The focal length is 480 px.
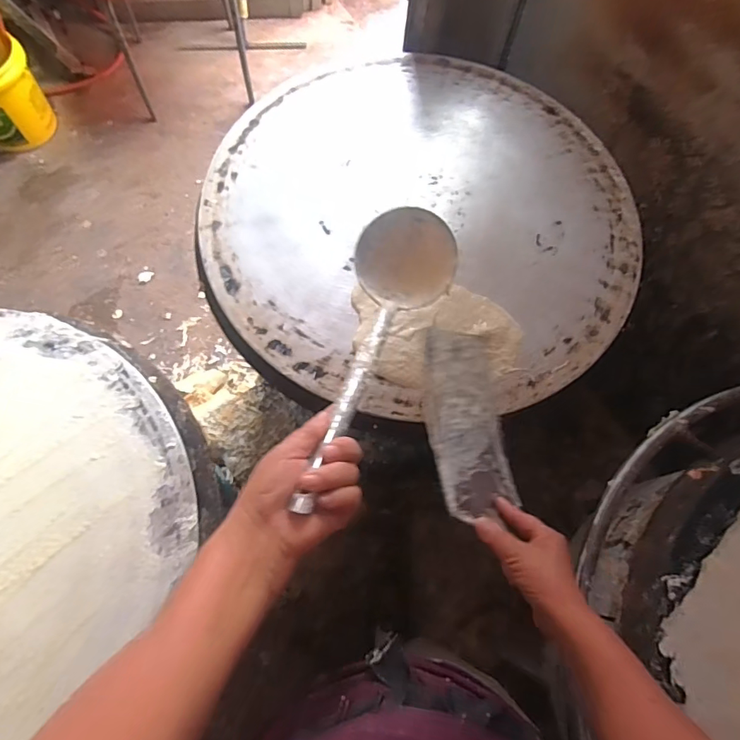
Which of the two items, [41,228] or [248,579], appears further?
[41,228]

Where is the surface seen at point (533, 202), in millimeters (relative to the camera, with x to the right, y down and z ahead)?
(239, -245, 705)

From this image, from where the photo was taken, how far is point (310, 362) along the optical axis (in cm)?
60.5

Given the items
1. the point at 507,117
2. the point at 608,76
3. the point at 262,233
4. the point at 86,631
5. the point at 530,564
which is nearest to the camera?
the point at 530,564

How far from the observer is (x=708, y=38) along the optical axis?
72.5 cm

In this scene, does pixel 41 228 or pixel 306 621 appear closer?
pixel 306 621

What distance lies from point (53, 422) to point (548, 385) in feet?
2.000

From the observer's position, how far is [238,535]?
33.2 cm

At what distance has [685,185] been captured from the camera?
2.818ft

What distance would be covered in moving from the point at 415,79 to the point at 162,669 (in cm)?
84.5

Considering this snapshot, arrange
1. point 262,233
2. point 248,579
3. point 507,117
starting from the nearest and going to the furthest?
point 248,579 → point 262,233 → point 507,117

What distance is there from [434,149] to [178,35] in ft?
4.430

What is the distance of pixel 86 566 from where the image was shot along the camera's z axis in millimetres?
522

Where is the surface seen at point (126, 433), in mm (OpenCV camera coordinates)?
(-292, 76, 577)

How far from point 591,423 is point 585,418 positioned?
0.019 metres

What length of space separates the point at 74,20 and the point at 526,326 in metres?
1.755

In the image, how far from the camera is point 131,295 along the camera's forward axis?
4.716ft

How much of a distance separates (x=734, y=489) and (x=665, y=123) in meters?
0.640

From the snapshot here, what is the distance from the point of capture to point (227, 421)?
115.2cm

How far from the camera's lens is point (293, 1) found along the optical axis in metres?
1.850

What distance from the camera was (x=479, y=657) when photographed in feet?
3.519

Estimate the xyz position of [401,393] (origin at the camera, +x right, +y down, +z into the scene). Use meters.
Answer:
(0.039, 0.028, 0.595)
